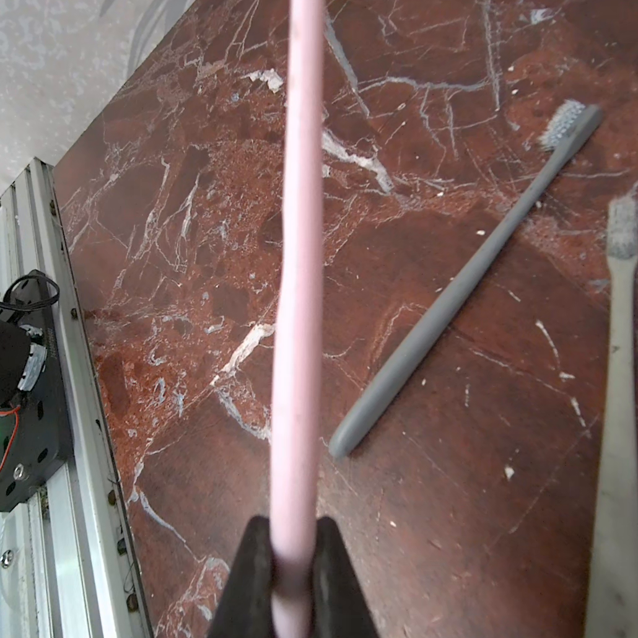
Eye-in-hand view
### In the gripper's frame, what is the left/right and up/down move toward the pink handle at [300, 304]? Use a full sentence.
To line the gripper up with the pink handle at [300, 304] in its own frame, it should move 0.002 m right and 0.048 m up.

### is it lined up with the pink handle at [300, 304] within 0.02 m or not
No.

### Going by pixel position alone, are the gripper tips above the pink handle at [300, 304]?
No.

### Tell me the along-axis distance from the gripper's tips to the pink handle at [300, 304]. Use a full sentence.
The gripper's remaining advance to be level with the pink handle at [300, 304] is 0.013 m.

